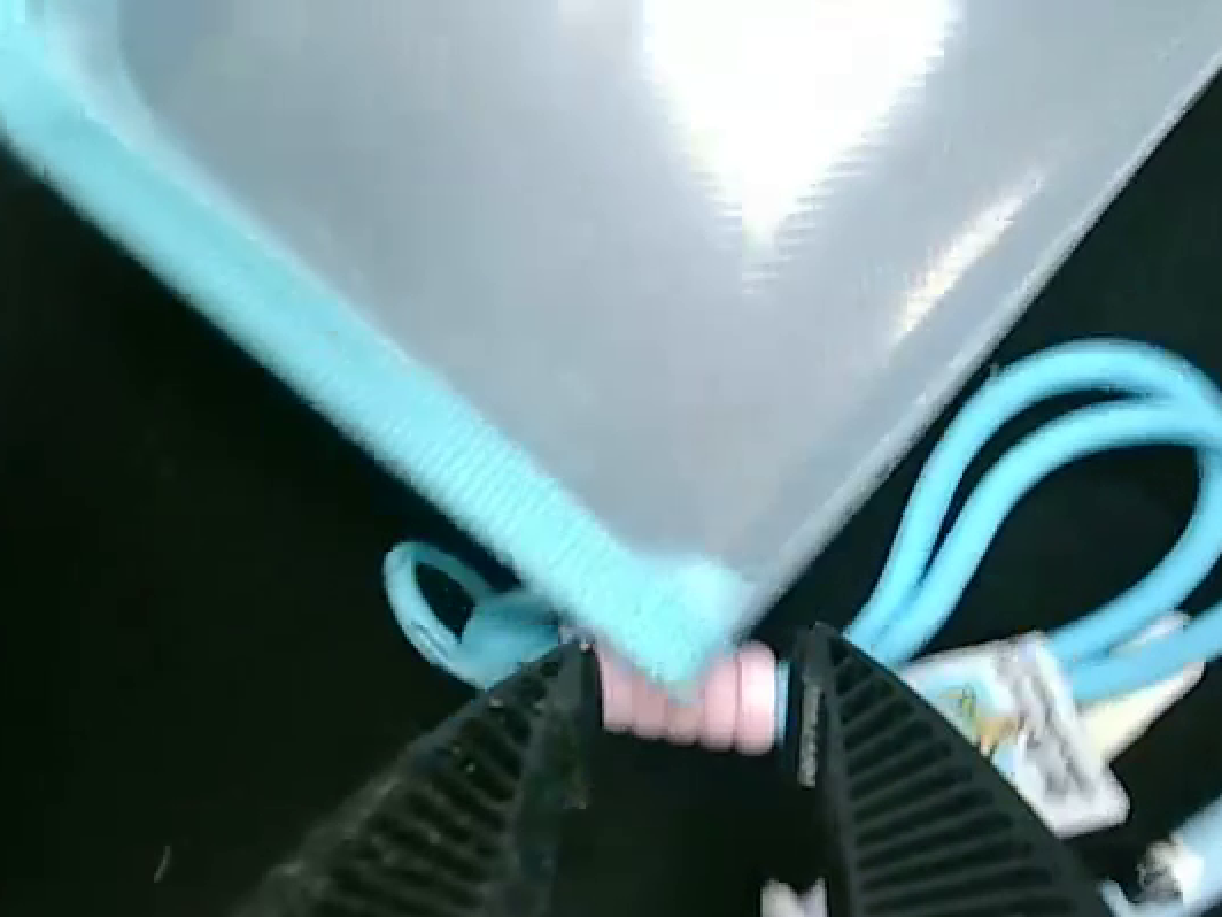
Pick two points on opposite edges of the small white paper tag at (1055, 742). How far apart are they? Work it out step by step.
Physical size ~ 3.7 cm
Opposite edges: (966, 651), (1127, 815)
Size in the image = sqrt((1127 - 966)**2 + (815 - 651)**2) = 230 px
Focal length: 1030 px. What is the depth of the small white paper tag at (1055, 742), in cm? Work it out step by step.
Depth = focal length * physical size / size in the image = 1030 * 3.7 / 230 = 16.6 cm
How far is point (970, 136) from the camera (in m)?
0.171
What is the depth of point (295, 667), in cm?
15.3
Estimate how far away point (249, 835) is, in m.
0.154
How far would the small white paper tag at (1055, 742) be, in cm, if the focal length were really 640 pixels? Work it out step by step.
Depth = focal length * physical size / size in the image = 640 * 3.7 / 230 = 10.3 cm
